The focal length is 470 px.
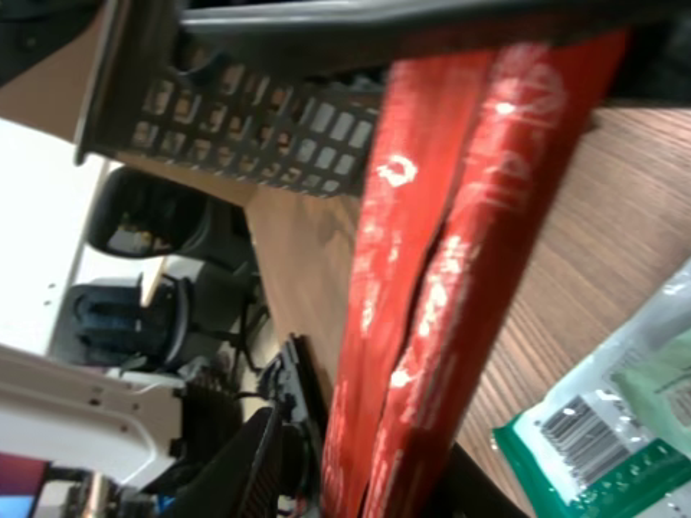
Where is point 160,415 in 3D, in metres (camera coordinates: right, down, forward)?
(-0.141, 0.119, 0.353)

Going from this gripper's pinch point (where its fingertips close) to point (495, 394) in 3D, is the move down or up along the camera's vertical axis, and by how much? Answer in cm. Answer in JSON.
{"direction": "down", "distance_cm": 5.6}

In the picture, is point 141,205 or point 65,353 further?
point 65,353

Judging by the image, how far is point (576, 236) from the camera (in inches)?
11.29

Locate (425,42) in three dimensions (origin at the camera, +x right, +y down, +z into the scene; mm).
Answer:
(8, -22, 46)

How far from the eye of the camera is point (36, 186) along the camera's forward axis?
228.6 centimetres

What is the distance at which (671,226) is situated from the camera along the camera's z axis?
0.242m

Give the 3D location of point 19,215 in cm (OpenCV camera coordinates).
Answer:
(-165.2, -22.3, 233.7)

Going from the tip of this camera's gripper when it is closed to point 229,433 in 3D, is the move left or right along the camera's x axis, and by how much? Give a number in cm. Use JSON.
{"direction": "left", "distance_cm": 9.5}

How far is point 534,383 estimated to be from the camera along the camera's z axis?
0.288 meters

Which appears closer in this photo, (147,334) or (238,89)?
(238,89)

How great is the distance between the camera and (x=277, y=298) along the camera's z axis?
2.142 feet

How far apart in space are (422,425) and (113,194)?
150.3cm

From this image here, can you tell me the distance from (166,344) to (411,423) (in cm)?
250.4

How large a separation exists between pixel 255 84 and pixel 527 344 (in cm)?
29.1

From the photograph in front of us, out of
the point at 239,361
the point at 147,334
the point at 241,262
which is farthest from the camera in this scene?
the point at 239,361

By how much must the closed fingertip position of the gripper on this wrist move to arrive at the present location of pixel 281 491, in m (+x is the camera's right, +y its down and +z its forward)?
(-0.055, 0.167, 0.308)

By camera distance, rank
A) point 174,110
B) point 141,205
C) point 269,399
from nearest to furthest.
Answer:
point 174,110
point 269,399
point 141,205

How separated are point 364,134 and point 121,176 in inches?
44.44

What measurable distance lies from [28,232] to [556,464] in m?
2.791

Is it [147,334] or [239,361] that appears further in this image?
[239,361]

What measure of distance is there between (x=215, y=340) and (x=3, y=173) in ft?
4.303

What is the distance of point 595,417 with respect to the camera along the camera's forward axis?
0.238 meters

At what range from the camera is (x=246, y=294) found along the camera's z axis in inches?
100.77

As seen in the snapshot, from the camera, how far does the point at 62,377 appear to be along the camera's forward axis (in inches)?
12.61

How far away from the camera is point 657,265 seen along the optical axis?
243 mm

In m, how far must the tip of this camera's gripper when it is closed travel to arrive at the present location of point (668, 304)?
0.198
